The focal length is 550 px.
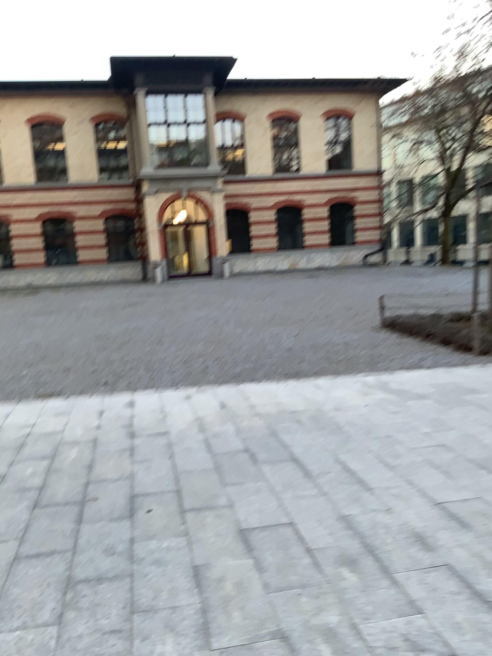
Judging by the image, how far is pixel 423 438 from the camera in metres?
4.31

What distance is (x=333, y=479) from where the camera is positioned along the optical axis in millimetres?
3598

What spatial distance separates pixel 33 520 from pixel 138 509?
0.61 metres

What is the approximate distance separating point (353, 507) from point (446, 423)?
72.4 inches

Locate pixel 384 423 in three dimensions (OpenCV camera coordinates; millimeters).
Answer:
(1207, 883, 4727)

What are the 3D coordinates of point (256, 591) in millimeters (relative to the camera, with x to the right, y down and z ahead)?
(51, 1213, 2443)

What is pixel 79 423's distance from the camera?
495 cm

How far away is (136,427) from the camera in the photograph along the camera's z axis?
475cm

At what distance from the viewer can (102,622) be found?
2.26 meters

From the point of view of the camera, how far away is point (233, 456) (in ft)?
13.3

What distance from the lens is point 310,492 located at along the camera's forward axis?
11.2 feet

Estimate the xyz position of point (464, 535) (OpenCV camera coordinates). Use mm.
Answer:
(1140, 1119, 2846)

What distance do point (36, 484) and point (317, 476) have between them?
190 cm

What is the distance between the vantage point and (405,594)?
2.38 meters

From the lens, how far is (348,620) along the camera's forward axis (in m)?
2.24

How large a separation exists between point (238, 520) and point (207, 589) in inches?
24.9
